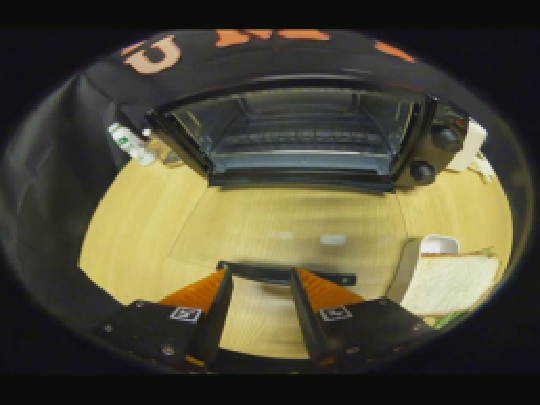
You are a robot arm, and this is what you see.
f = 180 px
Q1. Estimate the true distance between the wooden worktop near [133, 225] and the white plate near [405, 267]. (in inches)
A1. about 22.4 inches

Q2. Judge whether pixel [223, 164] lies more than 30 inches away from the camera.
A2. no

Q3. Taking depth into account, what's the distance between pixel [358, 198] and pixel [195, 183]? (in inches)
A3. about 12.9 inches

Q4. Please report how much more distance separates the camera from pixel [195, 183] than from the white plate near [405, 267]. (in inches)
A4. about 8.3 inches

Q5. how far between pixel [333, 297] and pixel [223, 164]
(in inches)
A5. about 12.4 inches

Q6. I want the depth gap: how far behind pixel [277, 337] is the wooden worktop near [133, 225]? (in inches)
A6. about 7.2 inches

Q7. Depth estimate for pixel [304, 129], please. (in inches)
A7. about 13.3 inches

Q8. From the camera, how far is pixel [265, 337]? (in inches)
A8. about 7.9 inches

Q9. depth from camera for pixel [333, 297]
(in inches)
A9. about 3.7 inches

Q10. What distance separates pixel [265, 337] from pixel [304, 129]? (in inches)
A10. about 16.6 inches

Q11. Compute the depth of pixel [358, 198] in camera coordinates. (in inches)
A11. about 10.3 inches

